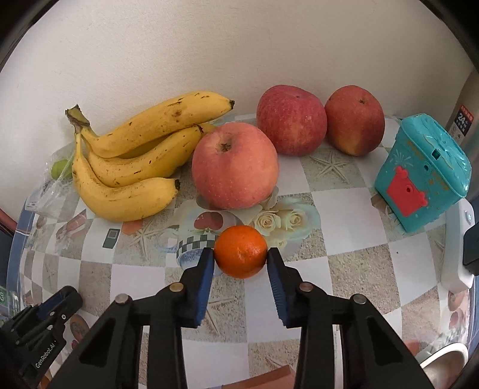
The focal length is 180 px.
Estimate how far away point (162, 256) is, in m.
0.147
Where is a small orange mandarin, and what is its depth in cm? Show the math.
Location: (241, 251)
Opposite edges: (221, 232), (259, 271)
Apparent span = sqrt((259 - 221)^2 + (271 - 232)^2) = 54 px
True span ≈ 3.6 cm
Distance = focal length * true span / apparent span = 180 * 3.6 / 54 = 12.0 cm
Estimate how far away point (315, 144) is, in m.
0.162
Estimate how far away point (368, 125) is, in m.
0.134
